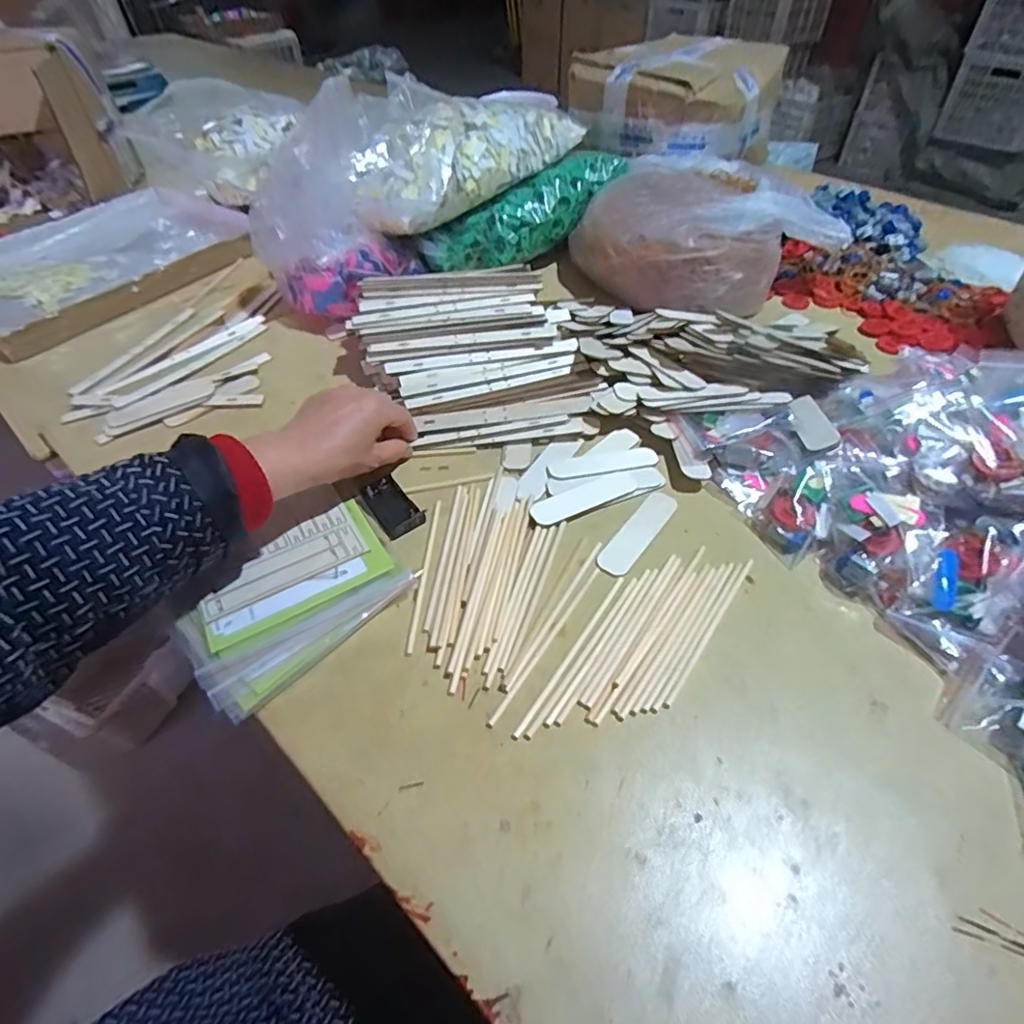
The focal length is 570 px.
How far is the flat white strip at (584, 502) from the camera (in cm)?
50.2
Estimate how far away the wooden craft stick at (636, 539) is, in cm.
48.4
